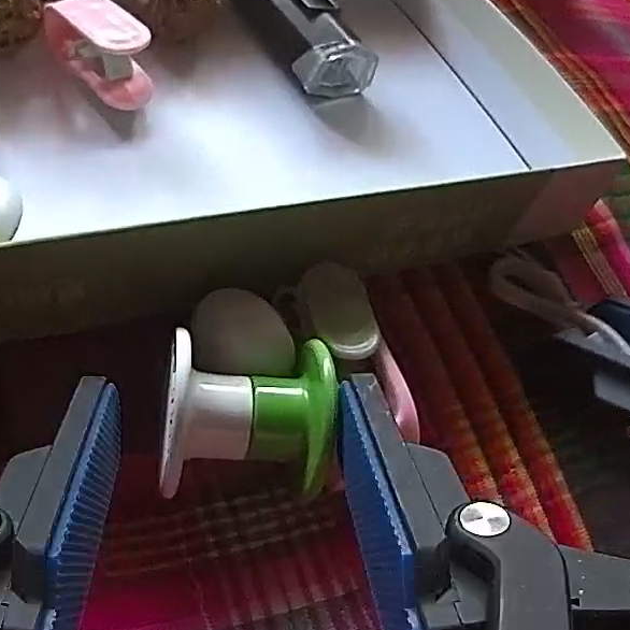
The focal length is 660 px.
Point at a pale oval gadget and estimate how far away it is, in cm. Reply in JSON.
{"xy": [239, 330], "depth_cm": 13.4}
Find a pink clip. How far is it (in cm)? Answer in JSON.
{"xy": [96, 39], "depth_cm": 18.3}
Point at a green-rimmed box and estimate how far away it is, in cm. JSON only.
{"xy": [239, 180], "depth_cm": 19.0}
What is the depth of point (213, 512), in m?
0.130
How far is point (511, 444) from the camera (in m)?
0.149
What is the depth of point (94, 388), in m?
0.112
